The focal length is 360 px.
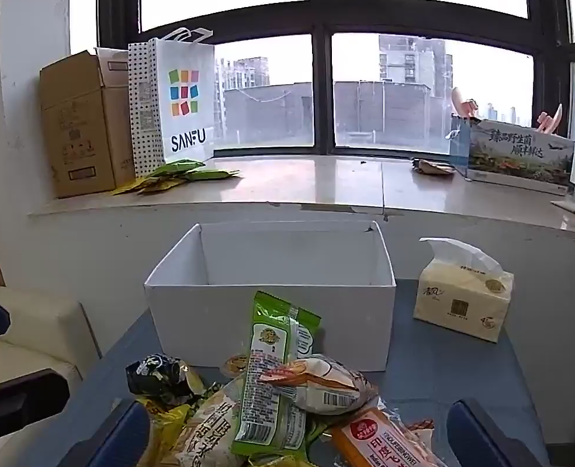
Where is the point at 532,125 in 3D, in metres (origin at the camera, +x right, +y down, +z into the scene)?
(0.775, -0.388, 0.936)

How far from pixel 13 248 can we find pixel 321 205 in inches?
36.53

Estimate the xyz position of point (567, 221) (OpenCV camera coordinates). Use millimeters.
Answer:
(547, -52, 555)

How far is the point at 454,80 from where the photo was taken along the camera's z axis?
97.3cm

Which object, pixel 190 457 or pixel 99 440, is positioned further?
pixel 190 457

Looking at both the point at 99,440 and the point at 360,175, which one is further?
the point at 360,175

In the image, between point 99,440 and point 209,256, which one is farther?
point 209,256

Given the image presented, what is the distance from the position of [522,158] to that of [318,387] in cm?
81.4

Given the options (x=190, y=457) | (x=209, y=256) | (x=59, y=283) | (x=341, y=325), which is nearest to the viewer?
(x=190, y=457)

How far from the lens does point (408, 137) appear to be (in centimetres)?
108.1

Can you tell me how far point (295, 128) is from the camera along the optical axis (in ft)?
3.82

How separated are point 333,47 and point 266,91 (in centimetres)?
26.4

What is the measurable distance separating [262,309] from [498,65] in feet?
3.58

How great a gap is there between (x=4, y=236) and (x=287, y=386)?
42.06 inches

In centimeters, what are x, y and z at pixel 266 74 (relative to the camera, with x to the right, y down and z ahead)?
(-7.1, -53.4, 111.8)

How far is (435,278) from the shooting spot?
18.40 inches

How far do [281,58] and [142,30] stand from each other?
56.5cm

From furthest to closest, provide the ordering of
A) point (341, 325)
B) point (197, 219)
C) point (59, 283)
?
point (59, 283), point (197, 219), point (341, 325)

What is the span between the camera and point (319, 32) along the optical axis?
1.00 m

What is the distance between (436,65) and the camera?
38.29 inches

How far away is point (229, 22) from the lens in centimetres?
104.9

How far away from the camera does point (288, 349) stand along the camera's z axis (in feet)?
1.04

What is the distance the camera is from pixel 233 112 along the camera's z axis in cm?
119.3
